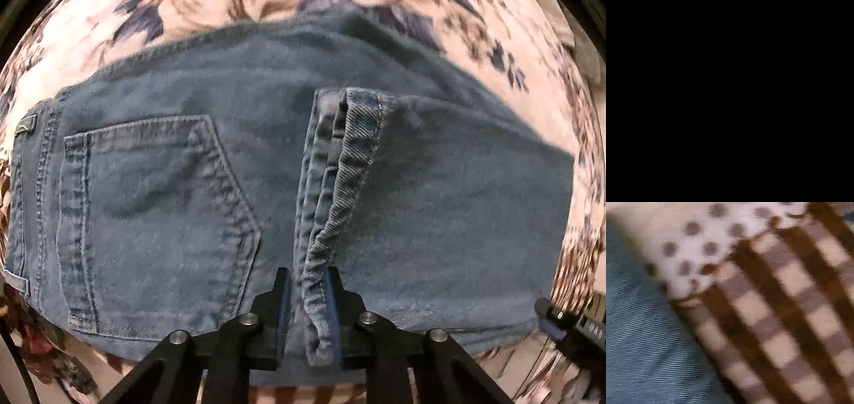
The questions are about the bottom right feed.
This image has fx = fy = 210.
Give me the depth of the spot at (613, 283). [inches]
About 3.9 inches
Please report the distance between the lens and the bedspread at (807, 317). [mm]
About 110 millimetres
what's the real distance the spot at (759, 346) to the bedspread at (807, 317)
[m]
About 0.032 metres
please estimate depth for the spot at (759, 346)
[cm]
About 11.2 centimetres
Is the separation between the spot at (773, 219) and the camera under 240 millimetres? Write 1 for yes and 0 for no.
1
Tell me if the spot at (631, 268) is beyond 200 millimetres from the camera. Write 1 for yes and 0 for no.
0
